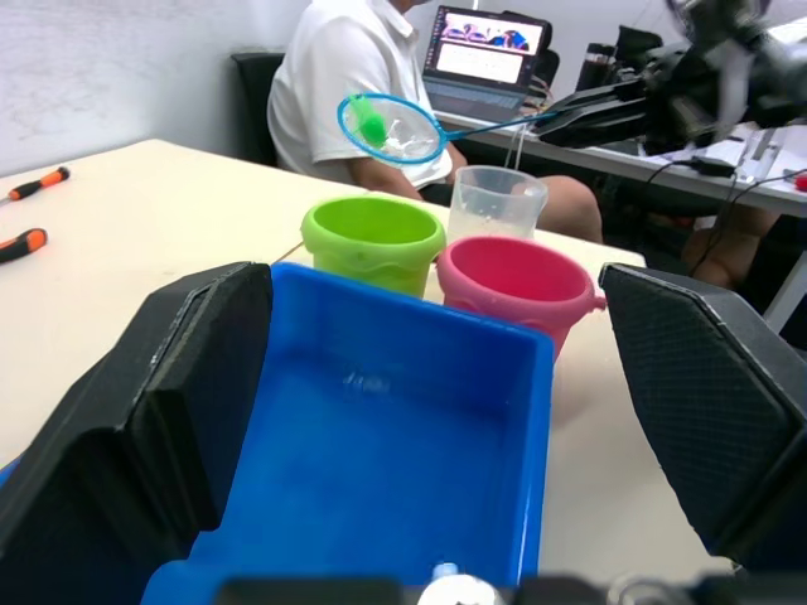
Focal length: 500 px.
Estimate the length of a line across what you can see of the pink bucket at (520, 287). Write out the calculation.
Actual span ≈ 10.6 cm
Edges: (445, 251), (582, 317)
Span in pixels = √((582 − 445)² + (317 − 251)²) = 152 px
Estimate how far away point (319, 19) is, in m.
0.819
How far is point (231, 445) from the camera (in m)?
0.074
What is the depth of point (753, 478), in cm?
6.0
